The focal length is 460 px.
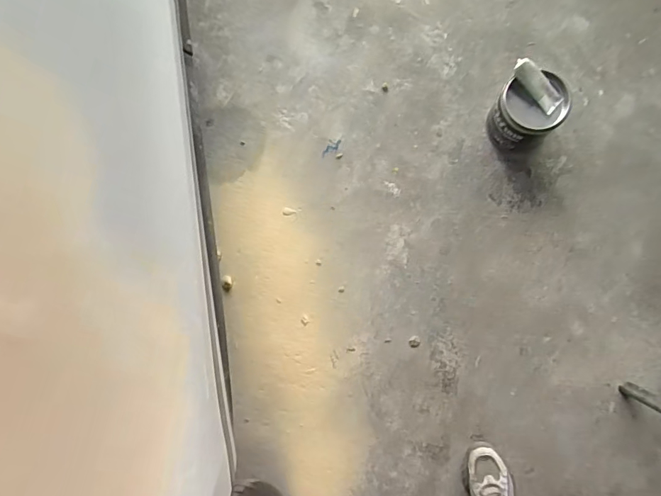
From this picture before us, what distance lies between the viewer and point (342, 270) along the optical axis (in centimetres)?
122.0

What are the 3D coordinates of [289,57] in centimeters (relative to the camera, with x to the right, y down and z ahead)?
(-11.3, -52.8, 128.0)

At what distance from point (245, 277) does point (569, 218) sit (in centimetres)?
85.9

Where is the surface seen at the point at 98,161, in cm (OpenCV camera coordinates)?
(-27.3, -10.1, 54.3)

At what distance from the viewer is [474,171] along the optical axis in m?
1.22

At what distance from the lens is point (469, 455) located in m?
1.14

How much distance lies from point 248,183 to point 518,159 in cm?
71.4

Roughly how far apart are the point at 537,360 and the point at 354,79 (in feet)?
2.90

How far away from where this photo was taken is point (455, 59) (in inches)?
48.54

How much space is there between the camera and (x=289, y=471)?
46.95 inches

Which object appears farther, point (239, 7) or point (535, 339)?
point (239, 7)

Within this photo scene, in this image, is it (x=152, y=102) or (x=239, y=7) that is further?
(x=239, y=7)

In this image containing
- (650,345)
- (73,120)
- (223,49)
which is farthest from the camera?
(223,49)

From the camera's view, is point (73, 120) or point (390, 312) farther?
point (390, 312)

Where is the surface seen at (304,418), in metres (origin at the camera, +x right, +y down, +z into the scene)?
(-0.067, 0.442, 1.197)

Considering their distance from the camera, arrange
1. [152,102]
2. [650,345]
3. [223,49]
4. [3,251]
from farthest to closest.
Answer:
1. [223,49]
2. [650,345]
3. [152,102]
4. [3,251]

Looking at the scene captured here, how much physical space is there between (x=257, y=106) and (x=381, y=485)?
41.66 inches

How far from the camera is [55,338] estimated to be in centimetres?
40.9

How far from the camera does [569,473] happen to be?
3.754 ft

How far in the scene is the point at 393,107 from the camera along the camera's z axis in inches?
48.91

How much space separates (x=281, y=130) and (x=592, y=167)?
0.82 metres

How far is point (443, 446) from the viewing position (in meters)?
1.17

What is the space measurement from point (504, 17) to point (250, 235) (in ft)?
2.91
